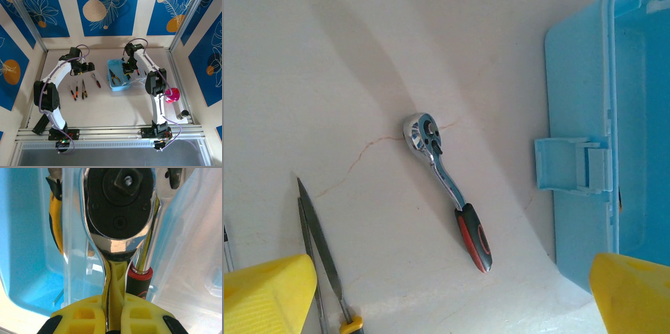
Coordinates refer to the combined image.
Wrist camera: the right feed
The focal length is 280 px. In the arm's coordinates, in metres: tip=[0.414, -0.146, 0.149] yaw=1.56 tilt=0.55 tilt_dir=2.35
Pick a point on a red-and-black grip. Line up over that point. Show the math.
Red-and-black grip: pixel (473, 239)
Going straight down, the gripper lands at: (385, 202)
Offset right in the image ≈ 0.066 m
Offset up in the image ≈ -0.032 m
Image right, in the arm's axes = (cos(yaw), sin(yaw)) = (cos(1.56), sin(1.56)) = (0.011, 1.000)
Image up, in the arm's axes = (-sin(yaw), cos(yaw)) = (-1.000, 0.011)
Move = offset right · image right + offset up · image up = 0.066 · (0.011, 1.000) + (-0.032) · (-1.000, 0.011) = (0.033, 0.066) m
Goal = tip + move = (0.414, -0.146) + (0.033, 0.066) = (0.447, -0.080) m
Distance to move = √(0.033² + 0.066²) = 0.074 m
Lined up before moving (within 0.02 m)? 0.074 ≥ 0.02, so no
